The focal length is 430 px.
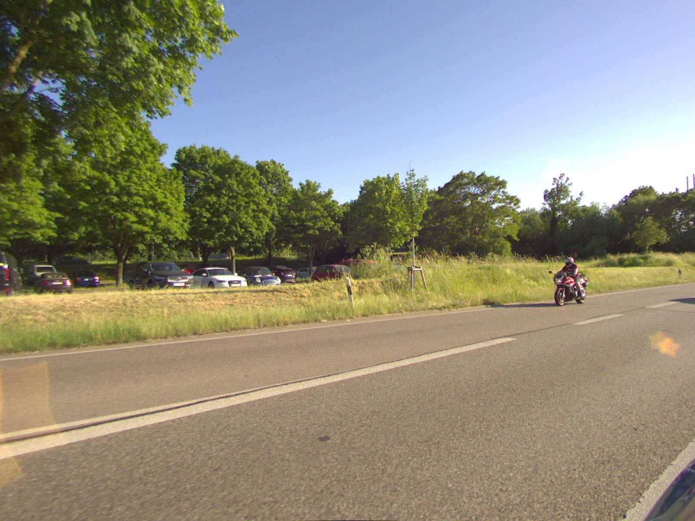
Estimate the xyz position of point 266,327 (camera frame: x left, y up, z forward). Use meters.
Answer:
(1.90, -1.51, 10.13)

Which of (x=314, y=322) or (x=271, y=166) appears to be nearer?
(x=314, y=322)

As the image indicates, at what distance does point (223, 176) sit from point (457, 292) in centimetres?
2973

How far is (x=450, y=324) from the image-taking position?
1011 cm

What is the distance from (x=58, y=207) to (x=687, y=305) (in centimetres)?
3679

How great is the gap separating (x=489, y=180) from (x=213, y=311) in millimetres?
62686

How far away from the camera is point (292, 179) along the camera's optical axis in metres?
61.7

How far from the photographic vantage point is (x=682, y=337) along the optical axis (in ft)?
27.3

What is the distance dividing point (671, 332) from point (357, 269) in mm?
14257

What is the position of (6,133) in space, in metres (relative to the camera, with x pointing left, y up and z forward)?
(10.57, 3.82, 13.48)

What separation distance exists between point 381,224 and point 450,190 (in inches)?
1024

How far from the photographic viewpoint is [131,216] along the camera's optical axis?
118 ft

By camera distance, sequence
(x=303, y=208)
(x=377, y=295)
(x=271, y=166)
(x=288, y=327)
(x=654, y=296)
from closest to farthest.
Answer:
1. (x=288, y=327)
2. (x=377, y=295)
3. (x=654, y=296)
4. (x=303, y=208)
5. (x=271, y=166)

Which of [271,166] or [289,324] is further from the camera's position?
[271,166]

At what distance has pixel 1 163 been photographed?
502 inches

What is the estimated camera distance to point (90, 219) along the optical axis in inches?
1321

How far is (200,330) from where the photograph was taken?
31.2ft

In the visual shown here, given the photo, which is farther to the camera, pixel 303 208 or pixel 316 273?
pixel 303 208

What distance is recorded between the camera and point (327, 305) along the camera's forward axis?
11.8m

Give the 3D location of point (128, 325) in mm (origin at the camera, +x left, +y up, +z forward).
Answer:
(4662, -1342, 9252)

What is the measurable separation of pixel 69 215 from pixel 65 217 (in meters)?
0.31

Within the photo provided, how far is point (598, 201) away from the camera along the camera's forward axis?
3112 inches

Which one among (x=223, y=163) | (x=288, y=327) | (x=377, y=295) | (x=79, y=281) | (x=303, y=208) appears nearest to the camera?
(x=288, y=327)
